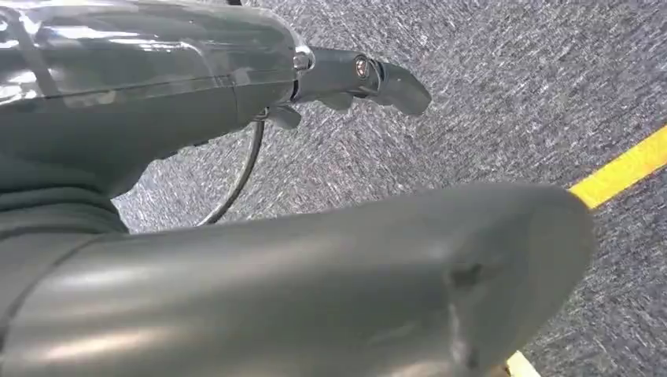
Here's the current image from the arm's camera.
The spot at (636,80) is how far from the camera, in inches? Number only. 18.7
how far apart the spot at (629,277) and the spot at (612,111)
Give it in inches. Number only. 9.7
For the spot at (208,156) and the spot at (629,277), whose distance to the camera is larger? spot at (208,156)
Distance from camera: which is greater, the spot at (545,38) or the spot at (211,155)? spot at (211,155)
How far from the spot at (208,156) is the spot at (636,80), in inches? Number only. 31.5
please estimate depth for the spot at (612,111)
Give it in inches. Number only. 19.1
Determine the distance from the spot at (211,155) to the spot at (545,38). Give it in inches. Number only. 27.2
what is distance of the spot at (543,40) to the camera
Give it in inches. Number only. 20.2
